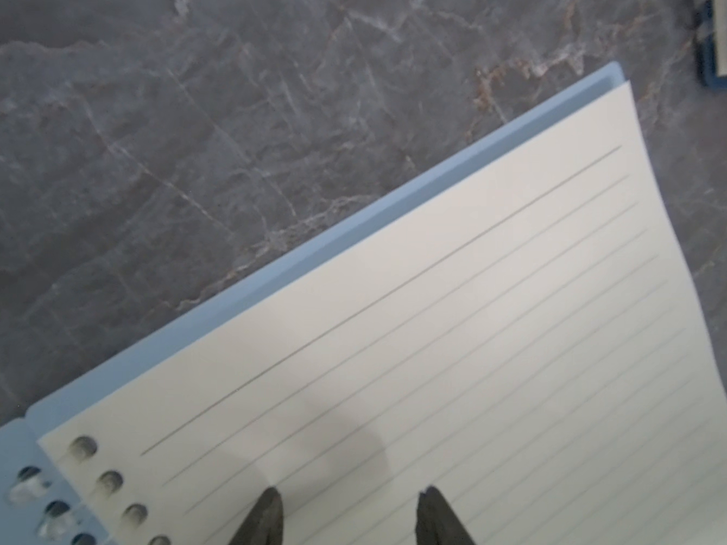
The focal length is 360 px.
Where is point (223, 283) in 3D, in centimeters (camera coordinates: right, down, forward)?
(-3.5, 0.3, 9.1)

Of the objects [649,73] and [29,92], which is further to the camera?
[649,73]

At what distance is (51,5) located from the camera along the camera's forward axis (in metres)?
0.079

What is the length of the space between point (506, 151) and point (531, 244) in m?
0.027

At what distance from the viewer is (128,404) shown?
0.281 ft

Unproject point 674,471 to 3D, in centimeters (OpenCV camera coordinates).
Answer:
(11.3, 6.8, 13.3)

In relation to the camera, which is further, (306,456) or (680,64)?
(680,64)

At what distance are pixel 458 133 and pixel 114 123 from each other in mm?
87

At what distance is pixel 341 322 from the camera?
9.9 cm

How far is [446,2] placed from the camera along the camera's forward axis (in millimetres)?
103

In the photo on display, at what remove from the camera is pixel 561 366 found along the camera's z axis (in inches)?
4.63

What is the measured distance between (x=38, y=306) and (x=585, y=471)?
16.5cm

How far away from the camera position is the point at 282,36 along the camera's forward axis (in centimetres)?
9.2

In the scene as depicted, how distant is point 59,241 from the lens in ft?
0.266

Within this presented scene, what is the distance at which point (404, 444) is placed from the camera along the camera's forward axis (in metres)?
0.105

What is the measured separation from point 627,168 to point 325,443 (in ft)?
0.405

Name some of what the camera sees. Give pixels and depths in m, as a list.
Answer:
- flat sheets (512, 358): 0.113 m

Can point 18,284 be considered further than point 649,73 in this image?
No
